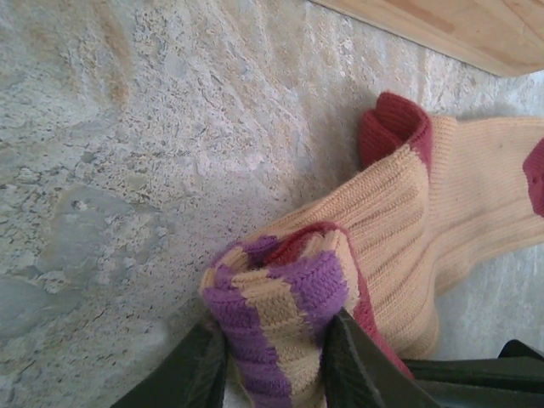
I'm trying to figure out if the surface at (433, 161) or the surface at (330, 359) is closer to the camera. Which? -> the surface at (330, 359)
I'm trying to figure out if the surface at (492, 376) or the surface at (120, 359) is closer to the camera. Which? -> the surface at (120, 359)
How far is the surface at (119, 300) from me, looking through this camera? -> 8.3 cm or so.
Please verify whether the lens is less than 7.1 cm from the surface at (217, 231). Write 1 for yes and 0 for no. -> 0
